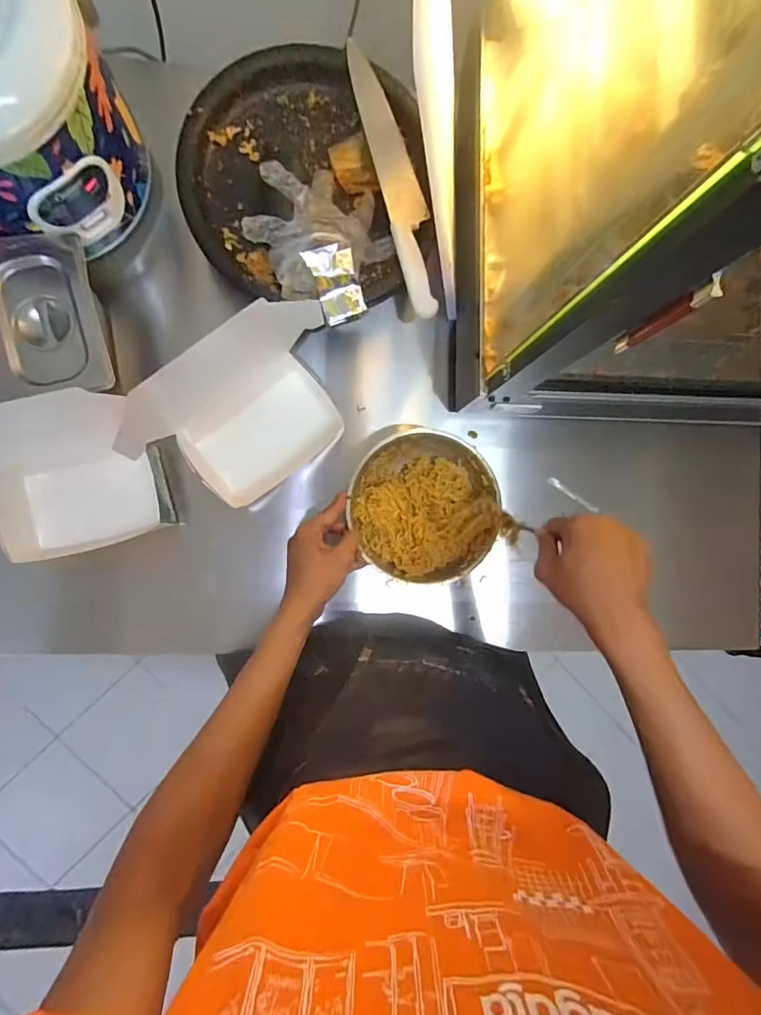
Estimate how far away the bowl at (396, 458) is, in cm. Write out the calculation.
Opposite edges: (421, 427), (421, 584)
True size across the view ≈ 20.5 cm
Size in the image = 584 - 427 = 157 px
Focal length ≈ 470 px
Distance = focal length × true size / size in the image = 470 × 20.5 / 157 = 61.4 cm
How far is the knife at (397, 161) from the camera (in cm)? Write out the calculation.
Opposite edges: (355, 42), (431, 318)
True size across the view ≈ 35.6 cm
Size in the image = √((431 - 355)² + (318 - 42)²) = 286 px
Distance = focal length × true size / size in the image = 470 × 35.6 / 286 = 58.5 cm
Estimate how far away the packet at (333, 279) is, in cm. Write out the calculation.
Opposite edges: (323, 244), (351, 320)
True size across the view ≈ 9.9 cm
Size in the image = √((351 - 323)² + (320 - 244)²) = 81 px
Distance = focal length × true size / size in the image = 470 × 9.9 / 81 = 57.4 cm
